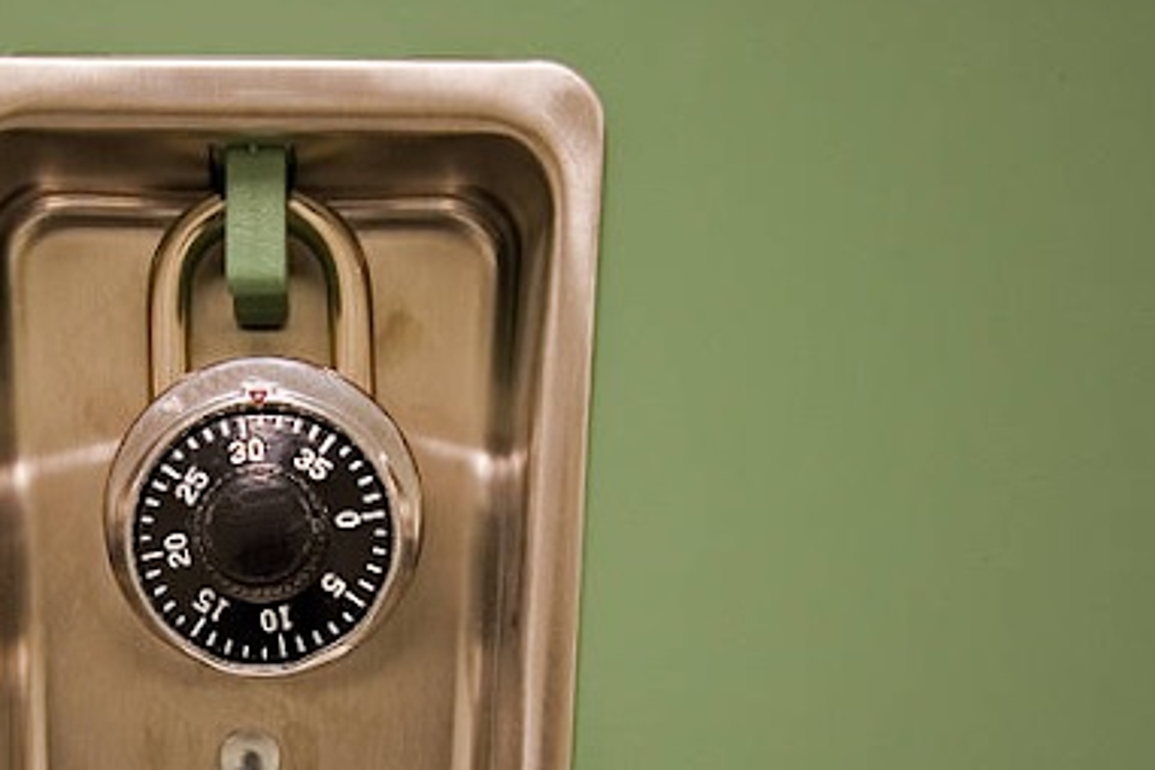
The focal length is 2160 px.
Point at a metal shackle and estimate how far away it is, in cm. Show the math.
Location: (307, 231)
Opposite edges: (150, 286), (368, 289)
Size in the image = sqrt((368 - 150)^2 + (289 - 286)^2) = 218 px
True size: about 3.4 cm
Distance = focal length * true size / size in the image = 2160 * 3.4 / 218 = 33.7 cm
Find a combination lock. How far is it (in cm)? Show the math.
Location: (265, 480)
Opposite edges: (265, 674), (289, 201)
Size in the image = sqrt((289 - 265)^2 + (674 - 201)^2) = 474 px
True size: about 7.2 cm
Distance = focal length * true size / size in the image = 2160 * 7.2 / 474 = 32.8 cm
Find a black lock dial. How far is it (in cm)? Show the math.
Location: (262, 538)
Opposite edges: (156, 619), (368, 456)
Size in the image = sqrt((368 - 156)^2 + (619 - 456)^2) = 267 px
True size: about 4.1 cm
Distance = focal length * true size / size in the image = 2160 * 4.1 / 267 = 33.2 cm
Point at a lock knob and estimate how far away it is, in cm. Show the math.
Location: (265, 532)
Opposite edges: (234, 474), (295, 592)
Size in the image = sqrt((295 - 234)^2 + (592 - 474)^2) = 133 px
True size: about 2.0 cm
Distance = focal length * true size / size in the image = 2160 * 2.0 / 133 = 32.5 cm
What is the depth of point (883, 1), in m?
0.323
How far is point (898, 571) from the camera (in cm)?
34.0
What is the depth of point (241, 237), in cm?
32.9
